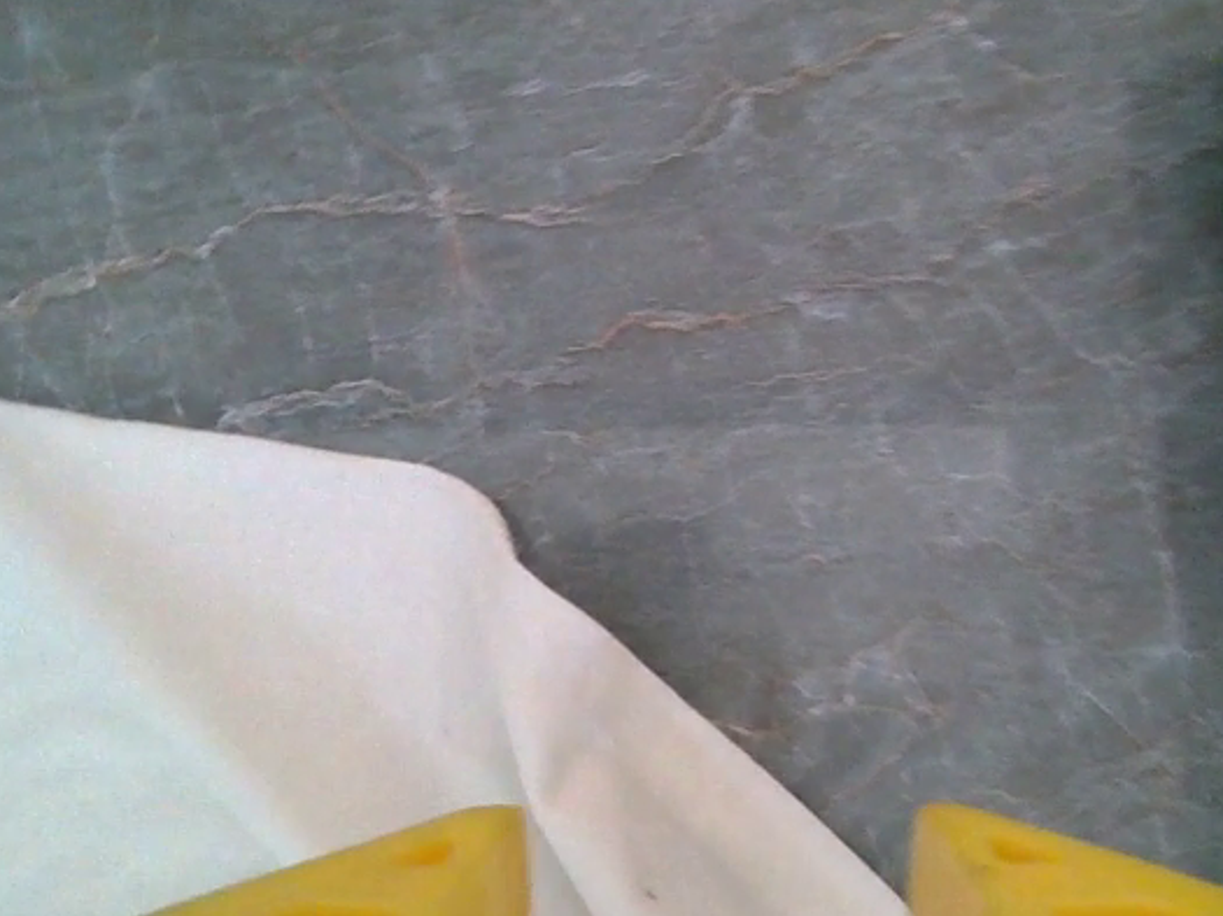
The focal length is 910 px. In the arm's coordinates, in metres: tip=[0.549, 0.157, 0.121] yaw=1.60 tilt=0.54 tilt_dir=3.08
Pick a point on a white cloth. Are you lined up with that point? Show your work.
White cloth: pixel (255, 656)
Where the gripper would land: (695, 710)
Error right in the image ~ -0.090 m
Error up in the image ~ 0.012 m
Image right, in the arm's axes = (cos(yaw), sin(yaw)) = (cos(1.60), sin(1.60)) = (-0.029, 1.000)
Image up, in the arm's axes = (-sin(yaw), cos(yaw)) = (-1.000, -0.029)
Move = error right * image right + error up * image up = -0.090 * (-0.029, 1.000) + 0.012 * (-1.000, -0.029) = (-0.009, -0.090) m
Goal = tip + move = (0.549, 0.157) + (-0.009, -0.090) = (0.540, 0.067) m
Distance to move = sqrt((-0.009)**2 + (-0.090)**2) = 0.090 m
Lined up (within 0.02 m)? 0.090 >= 0.02, so no
